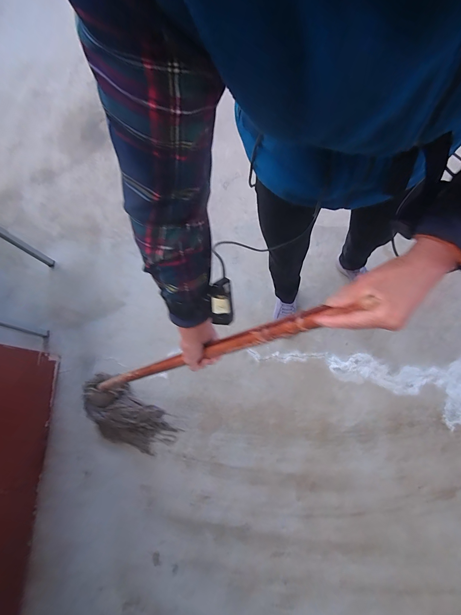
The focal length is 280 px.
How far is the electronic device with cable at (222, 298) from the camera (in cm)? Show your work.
Opposite edges: (220, 278), (224, 325)
Actual size ≈ 7.3 cm
Size in the image = √((224 - 220)² + (325 - 278)²) = 47 px
Distance from the camera = focal length · actual size / size in the image = 280 · 7.3 / 47 = 43.5 cm
